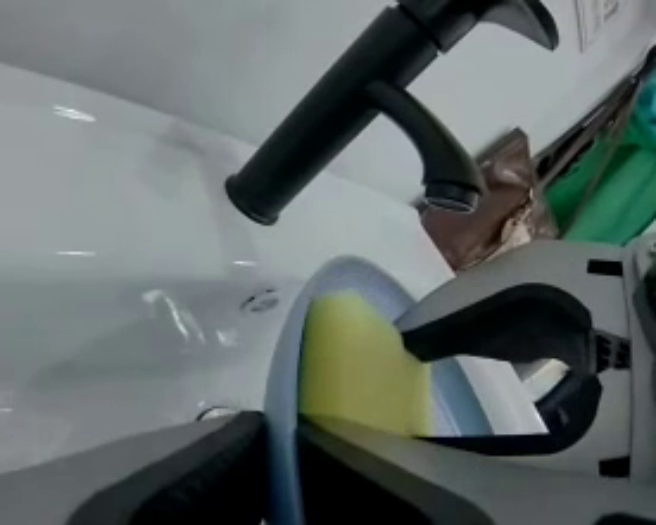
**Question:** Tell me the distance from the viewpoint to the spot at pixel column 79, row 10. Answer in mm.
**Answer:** 147 millimetres

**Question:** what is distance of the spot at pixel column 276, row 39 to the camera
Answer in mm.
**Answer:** 234 millimetres

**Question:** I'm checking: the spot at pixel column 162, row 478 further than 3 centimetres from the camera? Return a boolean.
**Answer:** true

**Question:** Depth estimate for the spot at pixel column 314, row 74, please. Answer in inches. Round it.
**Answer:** 11 inches

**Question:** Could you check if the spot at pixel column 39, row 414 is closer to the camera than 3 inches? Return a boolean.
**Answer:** false

